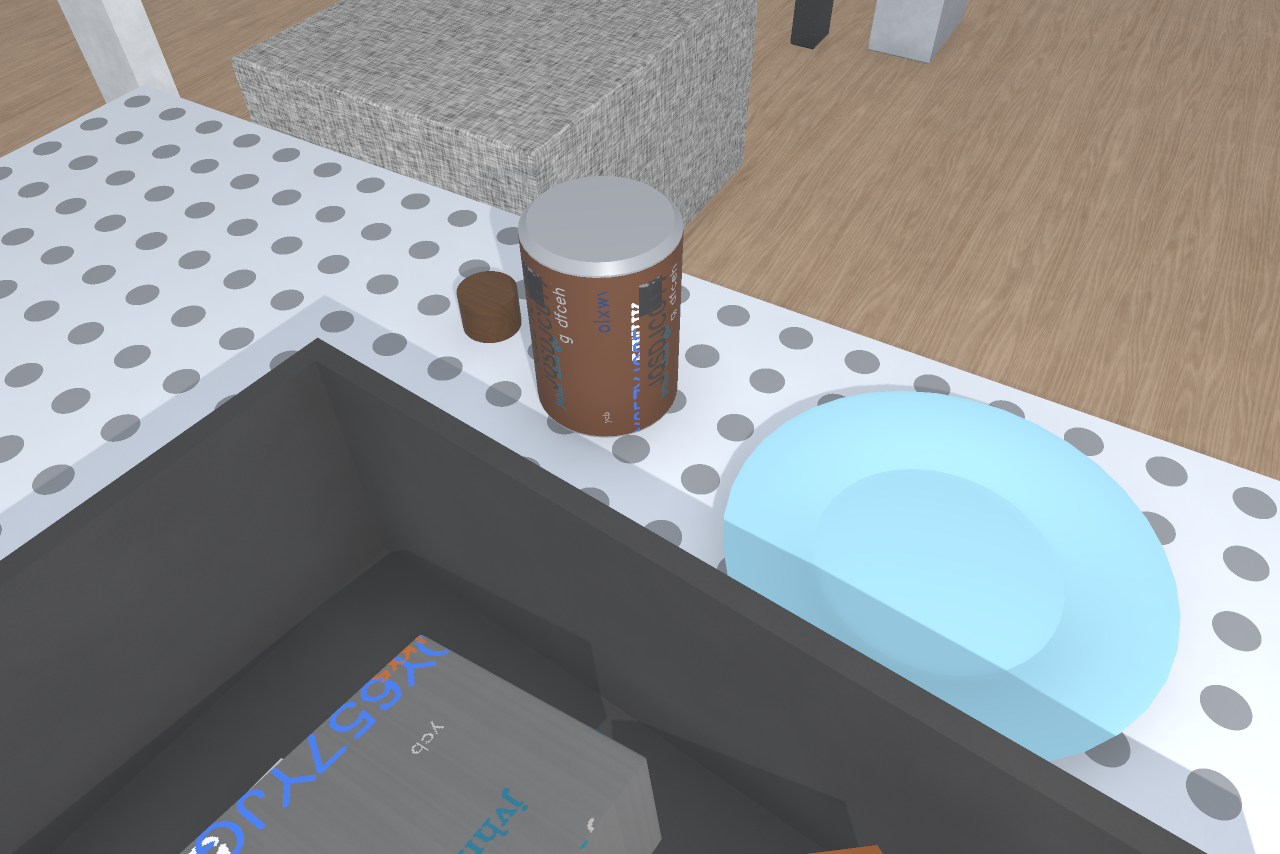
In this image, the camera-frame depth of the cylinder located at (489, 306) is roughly 49 cm.
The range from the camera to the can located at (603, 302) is 38 cm.
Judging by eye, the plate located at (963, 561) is 40 cm from the camera.
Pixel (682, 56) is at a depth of 135 cm.
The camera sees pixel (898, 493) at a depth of 43 cm.
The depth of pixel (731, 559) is 39 cm.
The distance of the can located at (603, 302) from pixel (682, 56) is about 109 cm.
